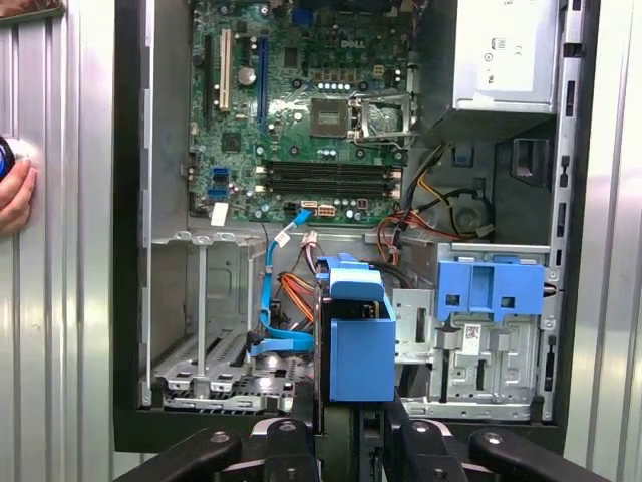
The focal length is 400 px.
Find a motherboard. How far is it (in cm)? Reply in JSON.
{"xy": [300, 109], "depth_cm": 44.3}
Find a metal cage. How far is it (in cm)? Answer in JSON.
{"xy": [480, 362], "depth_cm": 31.5}
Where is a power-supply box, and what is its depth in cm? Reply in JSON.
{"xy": [501, 55], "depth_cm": 30.5}
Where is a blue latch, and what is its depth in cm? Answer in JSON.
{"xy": [491, 286], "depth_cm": 30.3}
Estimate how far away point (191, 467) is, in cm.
9.2
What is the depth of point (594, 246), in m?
0.471
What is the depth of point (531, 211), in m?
0.347
